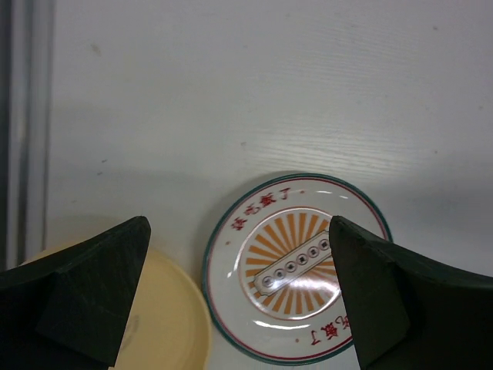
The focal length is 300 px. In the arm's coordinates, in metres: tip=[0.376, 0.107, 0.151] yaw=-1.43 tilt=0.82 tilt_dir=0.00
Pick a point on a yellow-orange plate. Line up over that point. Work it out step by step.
Yellow-orange plate: at (173, 319)
Going straight down, the gripper lands at: (221, 194)
Error right in the picture ≈ -0.050 m
Error up in the picture ≈ -0.126 m
Picture right, in the arm's axes = (cos(yaw), sin(yaw)) = (cos(-1.43), sin(-1.43)) = (0.140, -0.990)
Picture up, in the arm's axes = (-sin(yaw), cos(yaw)) = (0.990, 0.140)
Move = error right × picture right + error up × picture up = -0.050 × (0.140, -0.990) + (-0.126) × (0.990, 0.140) = (-0.132, 0.032) m
New position = tip + move = (0.376, 0.107) + (-0.132, 0.032) = (0.244, 0.139) m
Distance to move = √((-0.132)² + 0.032²) = 0.136 m
Already lined up (within 0.02 m)? 0.136 ≥ 0.02, so no
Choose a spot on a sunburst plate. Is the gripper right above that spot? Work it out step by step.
Sunburst plate: at (296, 266)
Going straight down, the gripper lands at: (221, 194)
Error right in the picture ≈ 0.077 m
Error up in the picture ≈ -0.077 m
Picture right, in the arm's axes = (cos(yaw), sin(yaw)) = (cos(-1.43), sin(-1.43)) = (0.140, -0.990)
Picture up, in the arm's axes = (-sin(yaw), cos(yaw)) = (0.990, 0.140)
Move = error right × picture right + error up × picture up = 0.077 × (0.140, -0.990) + (-0.077) × (0.990, 0.140) = (-0.065, -0.087) m
New position = tip + move = (0.376, 0.107) + (-0.065, -0.087) = (0.311, 0.020) m
Distance to move = √((-0.065)² + (-0.087)²) = 0.109 m
Lined up (within 0.02 m)? 0.109 ≥ 0.02, so no
